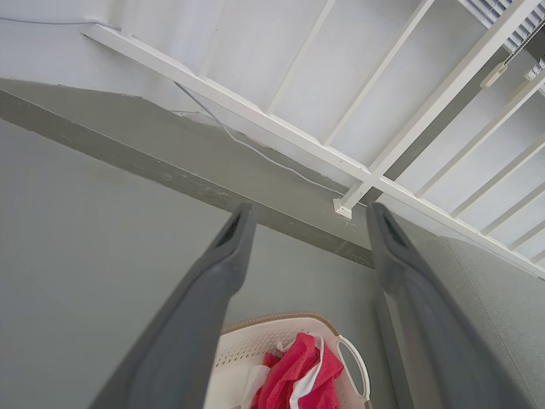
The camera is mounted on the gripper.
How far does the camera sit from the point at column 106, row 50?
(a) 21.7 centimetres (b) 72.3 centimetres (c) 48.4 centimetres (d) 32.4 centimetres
(b)
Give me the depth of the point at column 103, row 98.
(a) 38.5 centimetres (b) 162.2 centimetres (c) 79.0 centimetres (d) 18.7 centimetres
(c)
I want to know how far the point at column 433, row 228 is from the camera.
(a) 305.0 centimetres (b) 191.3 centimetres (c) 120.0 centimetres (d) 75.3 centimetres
(c)
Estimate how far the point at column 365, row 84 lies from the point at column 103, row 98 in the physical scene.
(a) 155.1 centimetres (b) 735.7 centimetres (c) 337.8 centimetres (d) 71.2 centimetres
(d)
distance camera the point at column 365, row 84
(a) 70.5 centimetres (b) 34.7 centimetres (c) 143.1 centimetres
(a)
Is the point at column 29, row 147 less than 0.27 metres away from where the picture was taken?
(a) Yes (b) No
(b)
